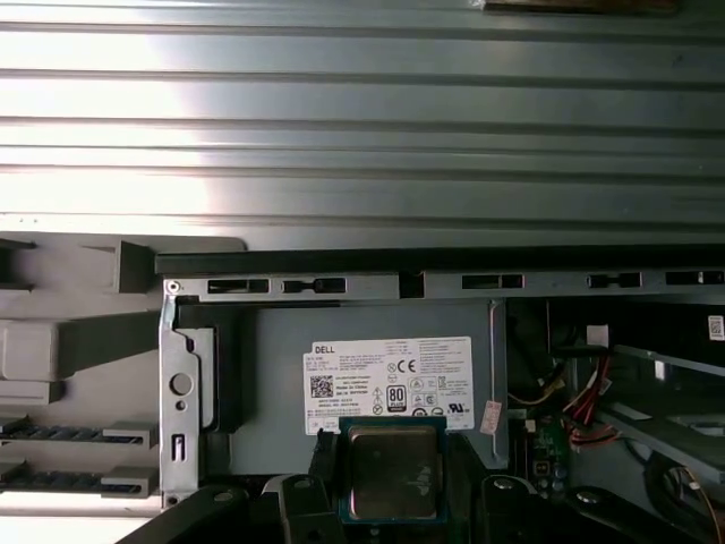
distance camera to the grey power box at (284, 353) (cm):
20.5
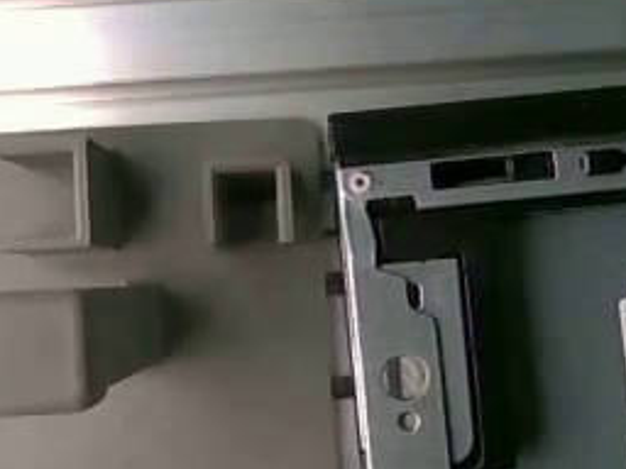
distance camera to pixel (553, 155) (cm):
20.6
